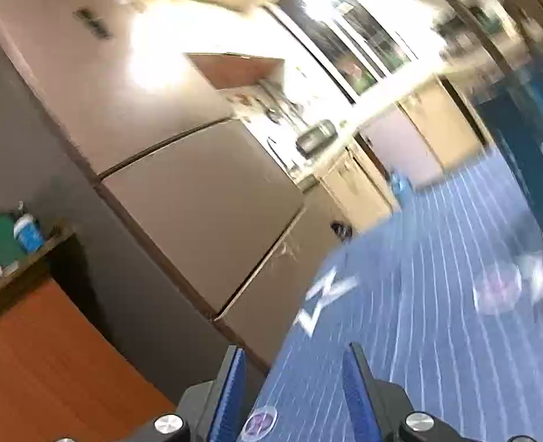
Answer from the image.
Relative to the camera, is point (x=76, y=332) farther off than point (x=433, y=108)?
no
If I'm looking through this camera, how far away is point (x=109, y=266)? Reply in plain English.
Around 721 millimeters.
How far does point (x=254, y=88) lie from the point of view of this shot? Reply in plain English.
The depth is 3092 millimeters.
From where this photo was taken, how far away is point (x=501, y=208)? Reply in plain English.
325 millimeters, roughly.
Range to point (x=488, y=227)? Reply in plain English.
314 millimeters, roughly.
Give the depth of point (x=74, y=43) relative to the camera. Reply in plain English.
Approximately 708 millimeters.
